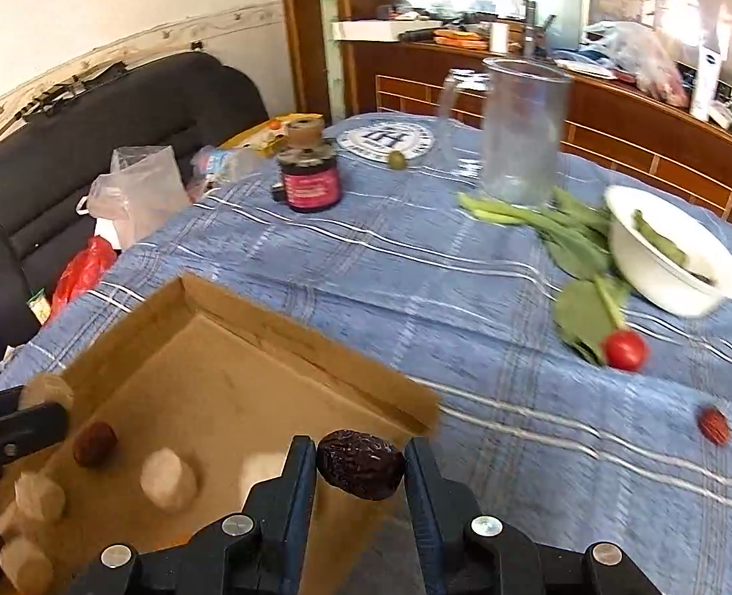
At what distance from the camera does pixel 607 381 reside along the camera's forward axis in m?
0.225

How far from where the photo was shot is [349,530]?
0.170m

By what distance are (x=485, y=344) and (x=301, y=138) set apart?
237mm

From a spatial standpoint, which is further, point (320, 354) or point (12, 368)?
point (12, 368)

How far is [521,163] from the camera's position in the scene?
0.342 m

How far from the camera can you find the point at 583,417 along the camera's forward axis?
0.685 ft

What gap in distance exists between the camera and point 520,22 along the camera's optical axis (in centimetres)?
78.8

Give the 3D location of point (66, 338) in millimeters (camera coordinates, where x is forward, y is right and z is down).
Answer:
(267, -247, 26)

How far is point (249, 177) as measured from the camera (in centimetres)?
44.2

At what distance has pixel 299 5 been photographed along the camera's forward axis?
1100 millimetres

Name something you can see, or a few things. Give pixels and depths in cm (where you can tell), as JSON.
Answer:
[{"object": "red date", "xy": [713, 423]}, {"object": "white bowl", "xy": [671, 268], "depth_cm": 23.1}, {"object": "red tomato", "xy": [624, 349], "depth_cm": 22.2}, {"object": "wrinkled dark date", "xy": [361, 464], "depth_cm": 10.6}, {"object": "dark jar", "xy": [309, 177], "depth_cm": 36.4}, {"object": "clear jug", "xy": [523, 142]}]

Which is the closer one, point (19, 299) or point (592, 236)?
point (592, 236)

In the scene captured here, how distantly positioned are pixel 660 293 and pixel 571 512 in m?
0.193

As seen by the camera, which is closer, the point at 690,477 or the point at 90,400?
the point at 690,477

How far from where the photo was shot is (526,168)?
34.3 centimetres

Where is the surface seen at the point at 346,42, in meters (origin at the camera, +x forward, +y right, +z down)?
(1.051, -0.052, -0.776)

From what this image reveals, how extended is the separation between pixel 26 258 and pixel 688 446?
118.7 centimetres

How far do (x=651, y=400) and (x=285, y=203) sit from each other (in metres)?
0.364
